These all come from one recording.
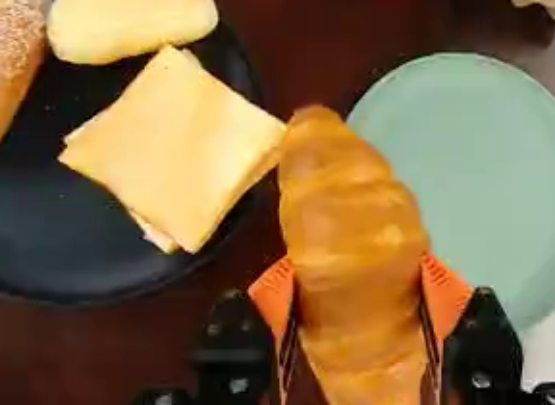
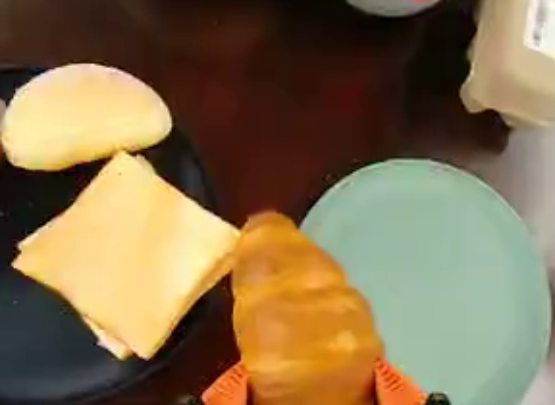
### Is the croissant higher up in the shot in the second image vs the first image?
No.

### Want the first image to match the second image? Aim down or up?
Up.

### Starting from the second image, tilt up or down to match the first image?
Down.

